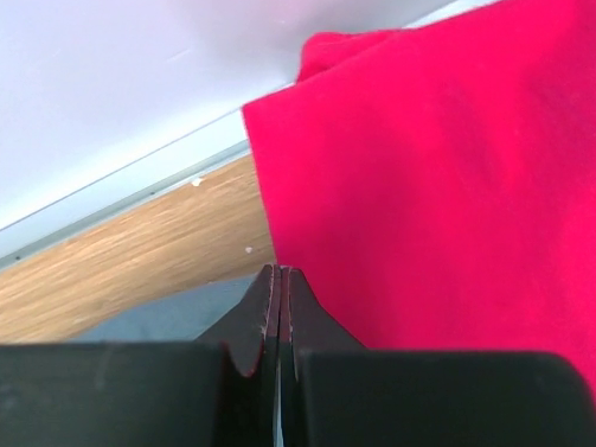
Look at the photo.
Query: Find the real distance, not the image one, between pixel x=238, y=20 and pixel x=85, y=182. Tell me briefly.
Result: Looks like 178 mm.
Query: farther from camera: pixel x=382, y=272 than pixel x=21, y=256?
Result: no
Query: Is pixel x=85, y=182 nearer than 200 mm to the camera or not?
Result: no
